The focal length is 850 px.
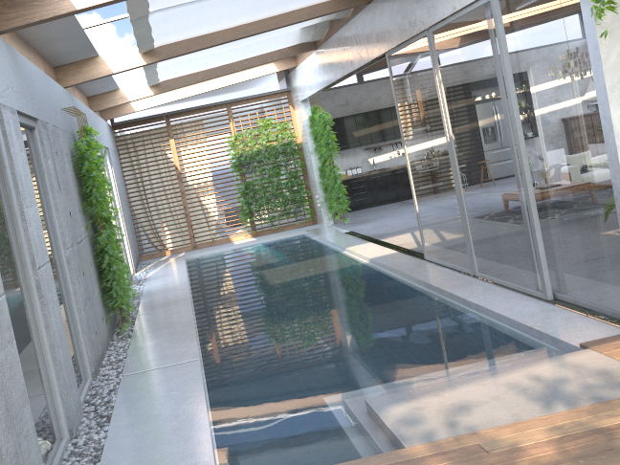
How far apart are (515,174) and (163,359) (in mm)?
3730

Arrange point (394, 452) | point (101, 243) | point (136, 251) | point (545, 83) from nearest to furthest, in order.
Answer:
point (394, 452)
point (545, 83)
point (101, 243)
point (136, 251)

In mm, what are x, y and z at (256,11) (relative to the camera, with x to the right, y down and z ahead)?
(-623, -2590, 9898)

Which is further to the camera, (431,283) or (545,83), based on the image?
(431,283)

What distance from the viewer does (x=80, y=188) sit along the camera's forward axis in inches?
374

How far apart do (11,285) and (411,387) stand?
9.37ft

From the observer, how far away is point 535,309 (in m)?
7.46

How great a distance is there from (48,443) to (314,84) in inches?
456

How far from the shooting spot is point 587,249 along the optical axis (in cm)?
691

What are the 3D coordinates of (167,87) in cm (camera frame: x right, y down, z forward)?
(-253, -258, 1493)

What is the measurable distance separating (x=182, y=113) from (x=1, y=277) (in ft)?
45.8

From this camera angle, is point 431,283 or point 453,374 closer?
point 453,374

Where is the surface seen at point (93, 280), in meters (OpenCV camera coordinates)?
(-2.39, 0.53, 9.21)

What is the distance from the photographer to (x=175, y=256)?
18307mm

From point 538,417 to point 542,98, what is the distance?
3.18 metres

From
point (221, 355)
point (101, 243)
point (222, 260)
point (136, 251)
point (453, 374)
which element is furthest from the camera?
point (136, 251)

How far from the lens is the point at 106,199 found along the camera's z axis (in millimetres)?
10468

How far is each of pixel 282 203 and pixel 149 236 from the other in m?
3.18

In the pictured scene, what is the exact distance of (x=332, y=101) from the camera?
21.0 m

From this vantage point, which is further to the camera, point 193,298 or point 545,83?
point 193,298

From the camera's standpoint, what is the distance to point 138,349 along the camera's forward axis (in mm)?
8888

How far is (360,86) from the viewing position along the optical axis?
21.0 metres

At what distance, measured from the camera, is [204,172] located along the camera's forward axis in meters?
18.9
